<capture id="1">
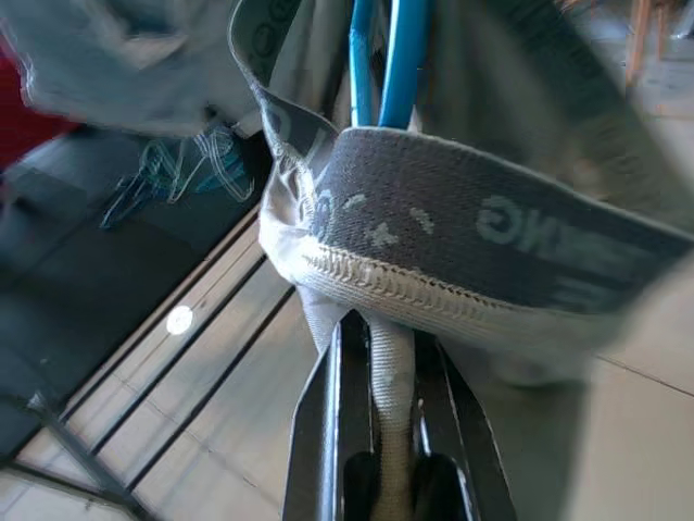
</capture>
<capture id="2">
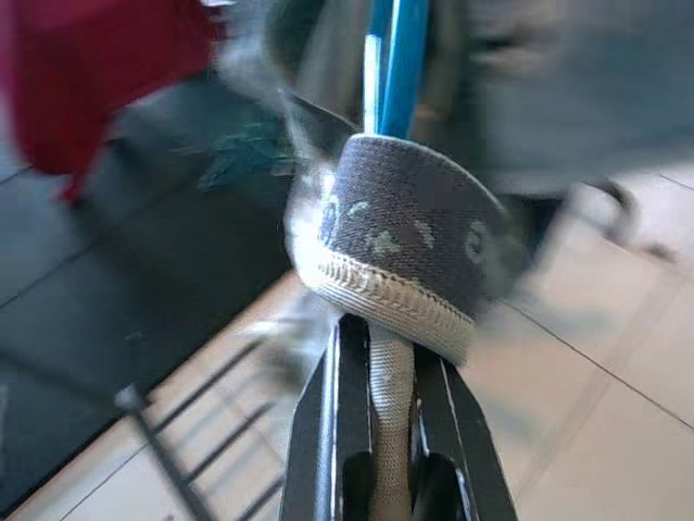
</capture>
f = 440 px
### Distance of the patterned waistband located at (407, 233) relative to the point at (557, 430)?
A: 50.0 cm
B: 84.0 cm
B

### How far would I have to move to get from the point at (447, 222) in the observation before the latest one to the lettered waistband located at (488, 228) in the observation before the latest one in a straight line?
0.7 cm.

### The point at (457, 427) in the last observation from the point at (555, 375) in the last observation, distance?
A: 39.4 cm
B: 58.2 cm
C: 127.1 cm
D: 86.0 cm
D

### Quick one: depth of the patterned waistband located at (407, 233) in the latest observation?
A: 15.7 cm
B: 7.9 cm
B

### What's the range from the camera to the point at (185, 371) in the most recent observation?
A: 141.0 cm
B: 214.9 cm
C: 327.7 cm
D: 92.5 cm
D

